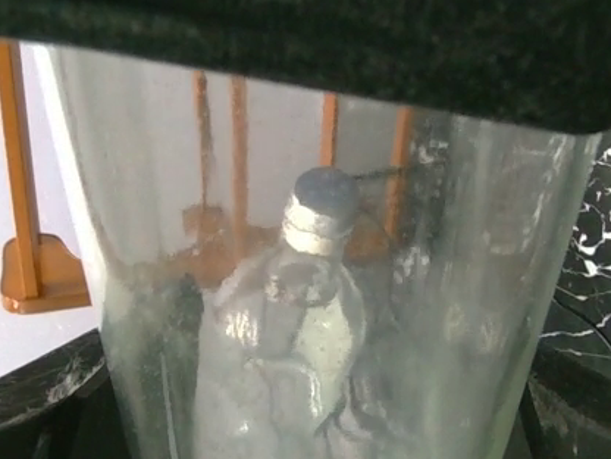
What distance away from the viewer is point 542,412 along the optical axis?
0.252ft

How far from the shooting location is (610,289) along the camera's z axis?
0.334 m

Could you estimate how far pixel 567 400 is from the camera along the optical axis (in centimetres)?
7.9

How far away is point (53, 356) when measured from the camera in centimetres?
10.0

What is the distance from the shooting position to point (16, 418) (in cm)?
7.2

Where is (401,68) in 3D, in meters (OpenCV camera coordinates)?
(0.007, -0.011, 0.043)

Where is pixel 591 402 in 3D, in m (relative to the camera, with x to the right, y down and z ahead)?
(0.036, 0.022, 0.079)

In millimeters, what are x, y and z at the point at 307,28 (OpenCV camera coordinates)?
(0, -13, 42)

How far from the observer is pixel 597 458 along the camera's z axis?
0.058m

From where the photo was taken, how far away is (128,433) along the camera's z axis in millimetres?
93

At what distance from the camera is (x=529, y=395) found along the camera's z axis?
0.084m

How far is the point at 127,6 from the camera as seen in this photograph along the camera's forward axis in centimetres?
4.1
